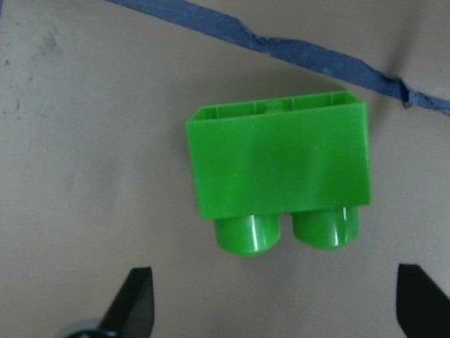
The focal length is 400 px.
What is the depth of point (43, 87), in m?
0.173
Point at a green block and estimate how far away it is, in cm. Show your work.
Location: (271, 157)
Endpoints: (195, 186), (369, 166)
Span in the image = √((369 − 195)² + (186 − 166)²) = 175 px
Actual span ≈ 6.1 cm
Depth = focal length × actual span / span in the image = 400 × 6.1 / 175 = 13.9 cm
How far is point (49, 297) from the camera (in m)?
0.193
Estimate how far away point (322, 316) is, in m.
0.185
